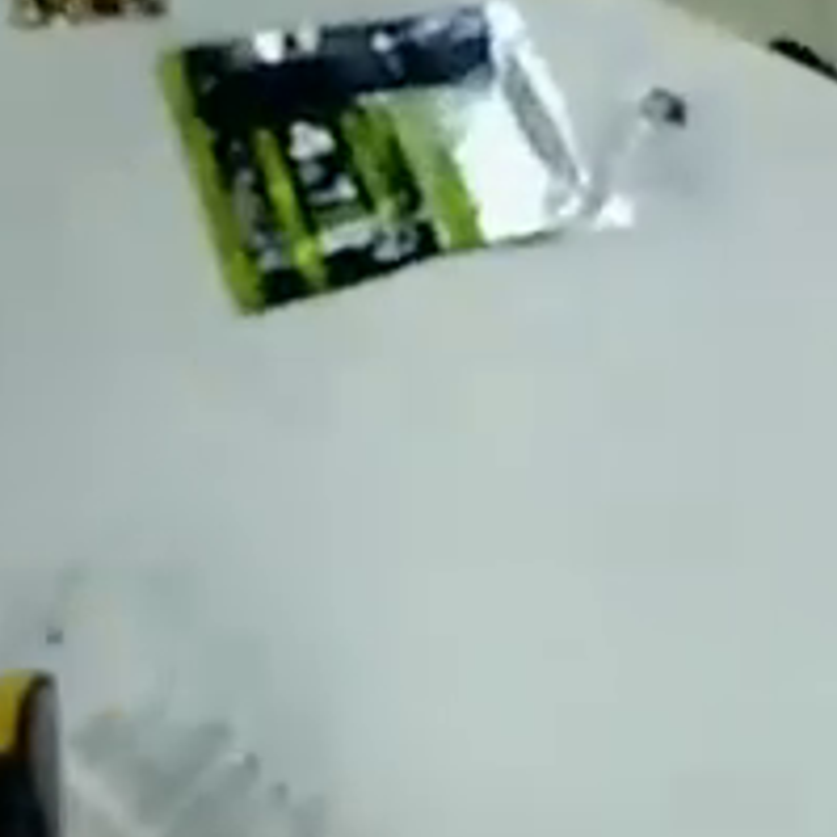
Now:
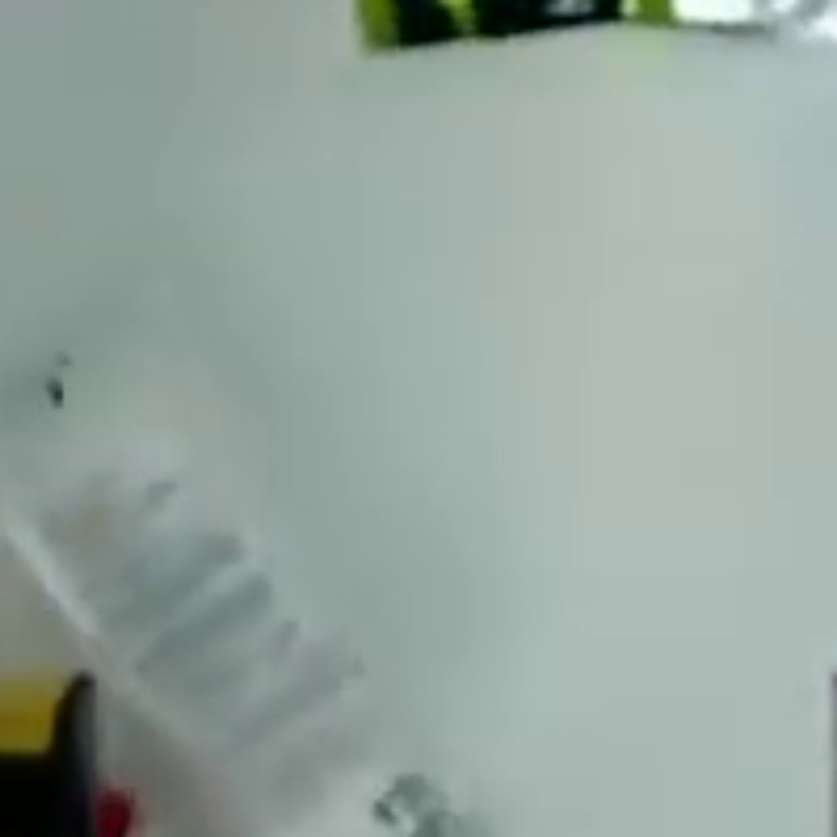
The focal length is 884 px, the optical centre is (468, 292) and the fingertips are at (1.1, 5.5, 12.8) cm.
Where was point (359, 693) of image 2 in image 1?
[355, 828]
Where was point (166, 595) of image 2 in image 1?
[177, 779]
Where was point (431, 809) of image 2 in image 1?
out of view
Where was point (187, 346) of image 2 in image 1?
[147, 583]
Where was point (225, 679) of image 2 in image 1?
[239, 836]
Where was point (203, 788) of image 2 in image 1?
out of view
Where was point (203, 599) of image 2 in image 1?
[209, 778]
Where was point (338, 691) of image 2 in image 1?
[337, 831]
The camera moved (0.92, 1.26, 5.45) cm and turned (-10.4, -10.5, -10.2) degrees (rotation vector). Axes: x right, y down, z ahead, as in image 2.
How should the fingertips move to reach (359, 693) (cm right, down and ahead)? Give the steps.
Match in image 1: (355, 828)
Lens distortion: too large to triangulate
Depth by eye ≈ 17.6 cm
Right of the camera ≈ -2.4 cm
Down from the camera ≈ 8.7 cm
Offset = (right, down, depth) − fingertips = (-2.4, 8.7, 17.6) − (1.1, 5.5, 12.8) = (-3.5, 3.2, 4.8) cm
Between the fingers? no
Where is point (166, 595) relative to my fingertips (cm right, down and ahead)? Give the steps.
Match in image 1: (177, 779)
Lens distortion: too large to triangulate
Depth by eye ≈ 17.5 cm
Right of the camera ≈ -6.5 cm
Down from the camera ≈ 6.6 cm
Offset = (right, down, depth) − fingertips = (-6.5, 6.6, 17.5) − (1.1, 5.5, 12.8) = (-7.6, 1.1, 4.7) cm
Between the fingers? no
